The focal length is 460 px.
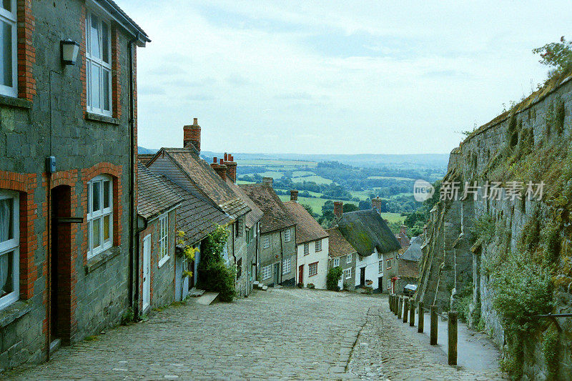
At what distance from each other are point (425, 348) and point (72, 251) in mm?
6924

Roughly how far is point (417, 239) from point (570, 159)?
5445 centimetres

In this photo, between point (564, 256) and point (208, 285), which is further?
point (208, 285)

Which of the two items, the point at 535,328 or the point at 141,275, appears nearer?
the point at 535,328

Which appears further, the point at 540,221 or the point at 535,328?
the point at 540,221

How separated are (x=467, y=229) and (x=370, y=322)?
4.37 metres

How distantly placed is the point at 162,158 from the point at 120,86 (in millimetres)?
12047

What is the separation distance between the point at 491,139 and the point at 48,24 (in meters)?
10.6

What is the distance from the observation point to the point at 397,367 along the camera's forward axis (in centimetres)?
791

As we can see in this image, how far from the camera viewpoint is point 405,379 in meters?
6.94

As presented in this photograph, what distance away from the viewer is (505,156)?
1030 cm

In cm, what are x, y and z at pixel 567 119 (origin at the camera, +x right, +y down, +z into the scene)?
(422, -107, 687)

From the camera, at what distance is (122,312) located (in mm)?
10781

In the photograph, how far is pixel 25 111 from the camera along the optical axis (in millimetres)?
6477

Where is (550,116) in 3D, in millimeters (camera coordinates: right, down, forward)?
(4316, -1203, 7473)

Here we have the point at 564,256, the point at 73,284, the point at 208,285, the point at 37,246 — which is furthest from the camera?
the point at 208,285

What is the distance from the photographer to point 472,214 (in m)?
14.6

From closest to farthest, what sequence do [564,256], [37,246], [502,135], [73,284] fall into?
[564,256]
[37,246]
[73,284]
[502,135]

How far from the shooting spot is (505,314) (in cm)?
602

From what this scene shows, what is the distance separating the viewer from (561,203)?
5.95 metres

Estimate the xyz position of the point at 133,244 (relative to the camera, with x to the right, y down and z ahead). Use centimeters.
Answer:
(-372, 131, 1116)

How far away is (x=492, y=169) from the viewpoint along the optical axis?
1145 cm

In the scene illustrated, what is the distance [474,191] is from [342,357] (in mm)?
7933
